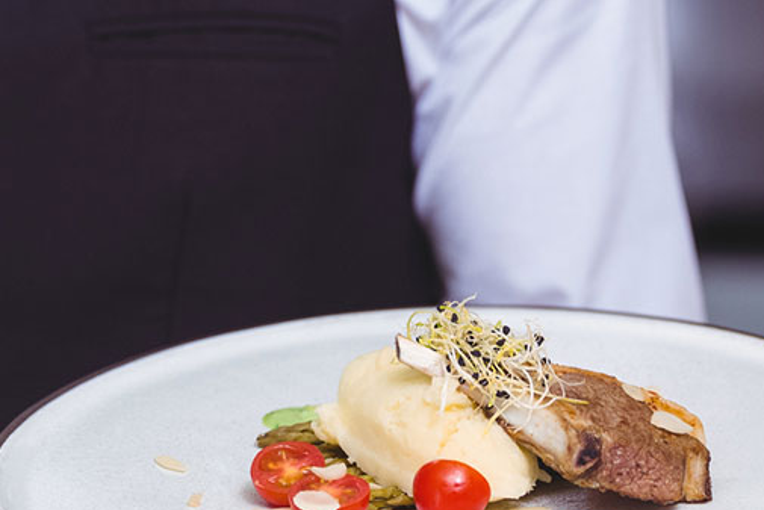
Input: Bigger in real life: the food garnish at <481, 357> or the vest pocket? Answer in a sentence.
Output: If the food garnish at <481, 357> and the vest pocket were placed side by side, the bigger would be the vest pocket.
